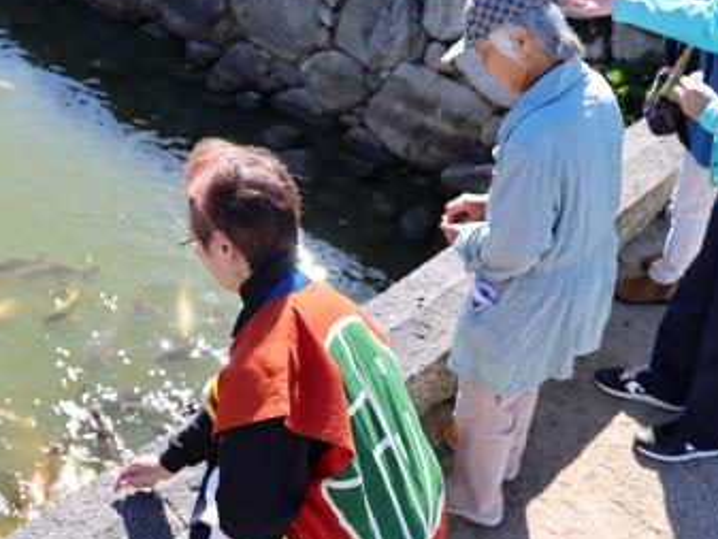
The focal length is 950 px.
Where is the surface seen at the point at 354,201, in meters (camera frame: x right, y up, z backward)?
(-0.05, 0.65, -9.00)

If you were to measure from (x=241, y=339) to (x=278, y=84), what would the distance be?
8.30 metres

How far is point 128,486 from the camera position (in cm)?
295

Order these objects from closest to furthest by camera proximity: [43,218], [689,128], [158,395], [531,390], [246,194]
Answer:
[246,194] < [531,390] < [689,128] < [158,395] < [43,218]

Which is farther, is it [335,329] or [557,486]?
[557,486]

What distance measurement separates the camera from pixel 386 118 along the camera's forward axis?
9.50m

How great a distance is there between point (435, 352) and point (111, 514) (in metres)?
1.47

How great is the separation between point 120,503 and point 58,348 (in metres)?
4.08

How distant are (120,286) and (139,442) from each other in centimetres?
156

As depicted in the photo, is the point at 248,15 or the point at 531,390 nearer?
the point at 531,390

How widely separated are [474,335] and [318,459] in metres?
1.15

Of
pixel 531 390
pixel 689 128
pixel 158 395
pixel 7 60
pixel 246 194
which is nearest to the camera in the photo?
pixel 246 194

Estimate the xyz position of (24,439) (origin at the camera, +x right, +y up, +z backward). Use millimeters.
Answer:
(-2248, -1149, -6259)

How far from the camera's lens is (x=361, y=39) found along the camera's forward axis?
9.45 meters

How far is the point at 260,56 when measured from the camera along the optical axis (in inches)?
401

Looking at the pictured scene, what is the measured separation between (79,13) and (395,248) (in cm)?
552

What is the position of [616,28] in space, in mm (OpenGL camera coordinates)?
(2168, 2050, -8201)

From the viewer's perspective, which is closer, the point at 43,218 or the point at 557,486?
the point at 557,486

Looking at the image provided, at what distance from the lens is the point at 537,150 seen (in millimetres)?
2770

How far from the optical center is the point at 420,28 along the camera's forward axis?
29.9 feet

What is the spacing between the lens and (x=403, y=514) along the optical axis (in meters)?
2.30

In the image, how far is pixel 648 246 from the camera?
17.4 ft

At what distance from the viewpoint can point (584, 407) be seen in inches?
171
